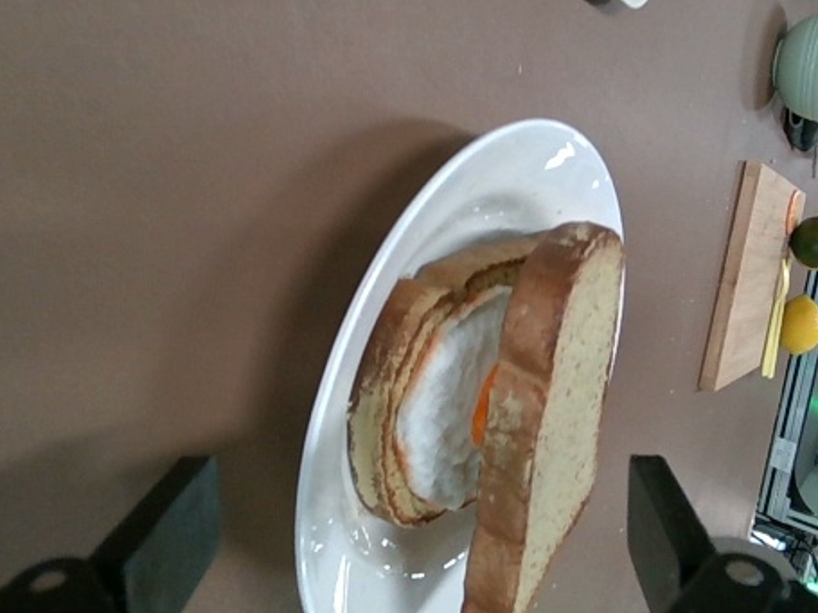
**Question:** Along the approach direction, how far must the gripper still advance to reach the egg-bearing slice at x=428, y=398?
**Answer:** Approximately 8 cm.

